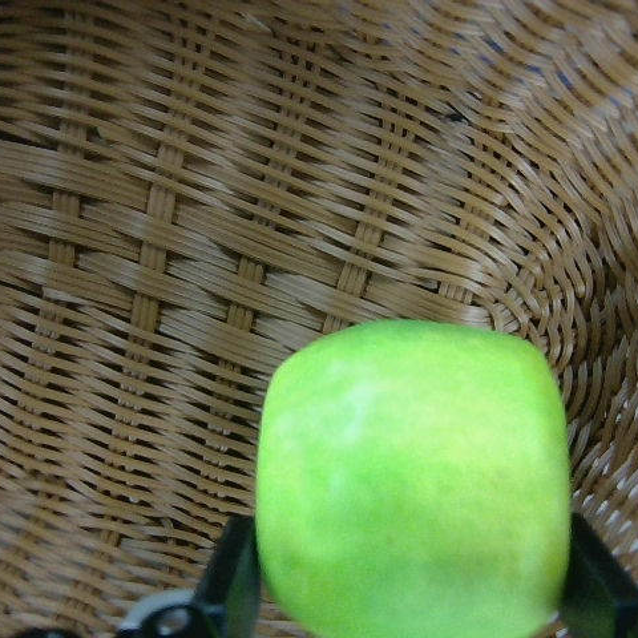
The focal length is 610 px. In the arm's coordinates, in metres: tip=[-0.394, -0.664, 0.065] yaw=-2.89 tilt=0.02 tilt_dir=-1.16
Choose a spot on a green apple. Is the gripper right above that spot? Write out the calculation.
Green apple: at (412, 512)
Going straight down, the gripper lands at: (404, 545)
Gap right in the picture: about 0.000 m
Gap up in the picture: about 0.021 m
Picture right, in the arm's axes = (cos(yaw), sin(yaw)) = (cos(-2.89), sin(-2.89)) = (-0.969, -0.249)
Picture up, in the arm's axes = (-sin(yaw), cos(yaw)) = (0.249, -0.969)
Move = gap right * picture right + gap up * picture up = 0.000 * (-0.969, -0.249) + 0.021 * (0.249, -0.969) = (0.005, -0.020) m
New position = tip + move = (-0.394, -0.664) + (0.005, -0.020) = (-0.389, -0.684) m
Distance to move = sqrt(0.005^2 + (-0.020)^2) = 0.021 m
Lined up (within 0.02 m)? 0.021 >= 0.02, so no
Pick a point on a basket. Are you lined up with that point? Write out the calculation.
Basket: at (182, 189)
Going straight down, the gripper lands at: (404, 545)
Gap right in the picture: about -0.067 m
Gap up in the picture: about 0.098 m
Picture right, in the arm's axes = (cos(yaw), sin(yaw)) = (cos(-2.89), sin(-2.89)) = (-0.969, -0.249)
Picture up, in the arm's axes = (-sin(yaw), cos(yaw)) = (0.249, -0.969)
Move = gap right * picture right + gap up * picture up = -0.067 * (-0.969, -0.249) + 0.098 * (0.249, -0.969) = (0.089, -0.078) m
New position = tip + move = (-0.394, -0.664) + (0.089, -0.078) = (-0.305, -0.742) m
Distance to move = sqrt(0.089^2 + (-0.078)^2) = 0.118 m
Lined up (within 0.02 m)? 0.118 >= 0.02, so no
